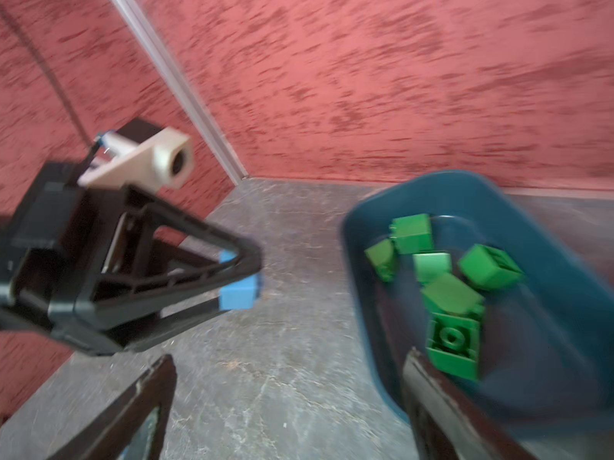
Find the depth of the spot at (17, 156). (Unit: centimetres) 44 centimeters.
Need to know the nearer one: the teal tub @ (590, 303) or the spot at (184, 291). The spot at (184, 291) sits closer.
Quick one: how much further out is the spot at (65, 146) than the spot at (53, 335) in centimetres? That's about 39 centimeters.
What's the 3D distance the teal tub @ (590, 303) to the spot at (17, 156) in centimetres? Roughly 81 centimeters in a straight line.
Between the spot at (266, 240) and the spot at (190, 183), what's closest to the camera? Looks like the spot at (266, 240).
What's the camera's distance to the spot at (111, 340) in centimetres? Close to 12 centimeters.
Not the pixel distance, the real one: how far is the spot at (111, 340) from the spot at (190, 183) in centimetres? That's roughly 64 centimeters.
